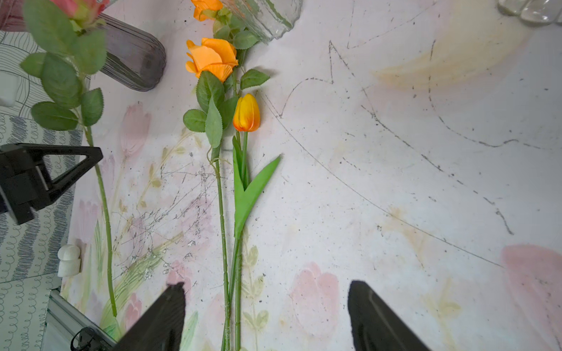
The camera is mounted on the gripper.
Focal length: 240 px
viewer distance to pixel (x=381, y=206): 9.4 inches.
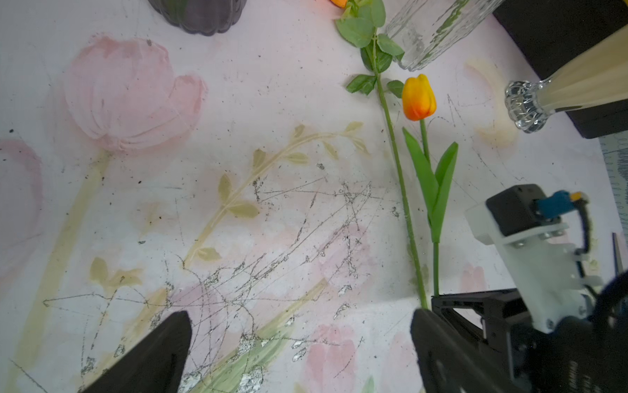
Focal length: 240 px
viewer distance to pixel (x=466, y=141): 14.9 inches.
